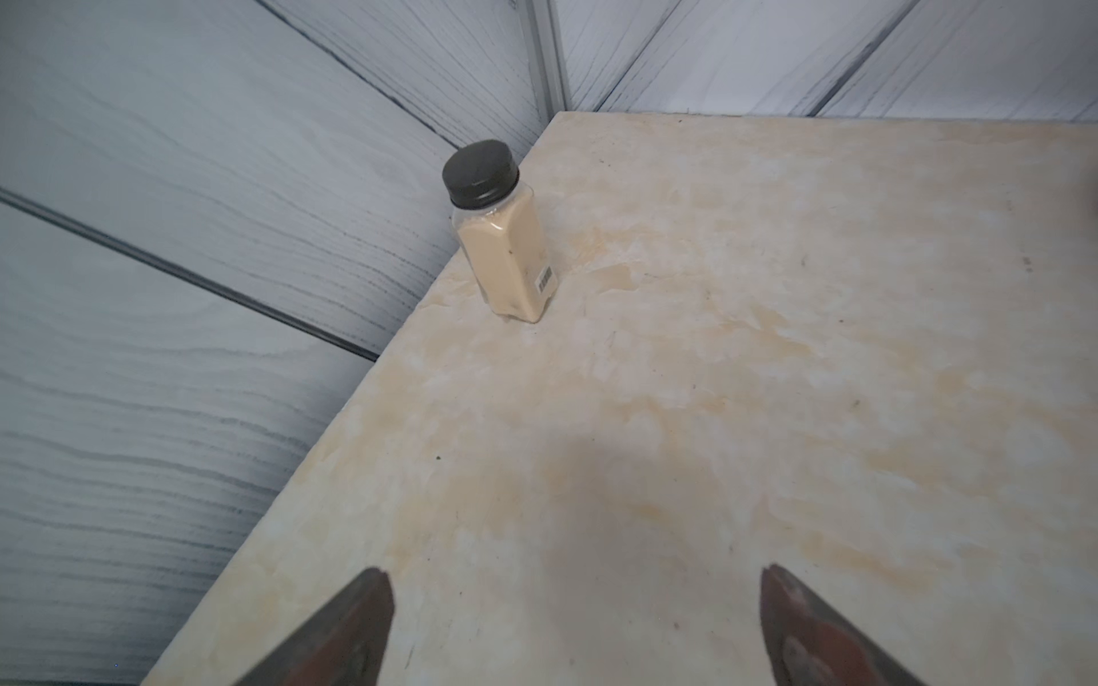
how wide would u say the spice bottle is approx. 5.2 cm
